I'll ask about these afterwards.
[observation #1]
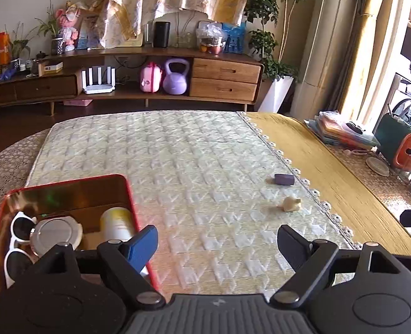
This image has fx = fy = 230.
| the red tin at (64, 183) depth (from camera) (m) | 0.27 |
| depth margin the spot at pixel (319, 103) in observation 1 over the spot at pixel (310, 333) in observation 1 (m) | 1.68 |
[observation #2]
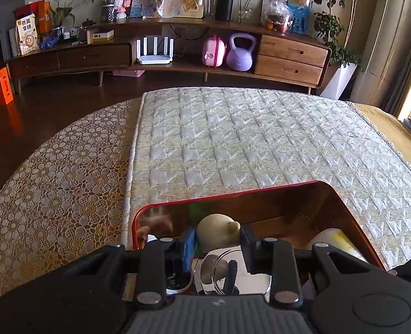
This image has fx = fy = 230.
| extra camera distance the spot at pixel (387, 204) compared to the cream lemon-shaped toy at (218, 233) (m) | 0.13 |
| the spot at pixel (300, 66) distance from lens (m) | 1.43 |
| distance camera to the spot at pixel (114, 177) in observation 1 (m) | 0.29 |
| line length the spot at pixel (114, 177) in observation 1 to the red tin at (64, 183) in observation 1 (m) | 0.07 |
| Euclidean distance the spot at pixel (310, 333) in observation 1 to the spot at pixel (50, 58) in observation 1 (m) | 1.92 |
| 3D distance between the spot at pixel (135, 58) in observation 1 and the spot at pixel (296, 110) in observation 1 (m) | 1.42 |
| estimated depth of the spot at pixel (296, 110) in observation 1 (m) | 1.87 |
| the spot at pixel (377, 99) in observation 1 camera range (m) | 1.48 |
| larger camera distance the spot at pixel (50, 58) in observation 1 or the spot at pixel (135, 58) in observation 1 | spot at pixel (135, 58) in observation 1 |
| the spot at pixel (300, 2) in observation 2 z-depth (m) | 1.26 |
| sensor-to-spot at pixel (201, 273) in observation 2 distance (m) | 0.16 |
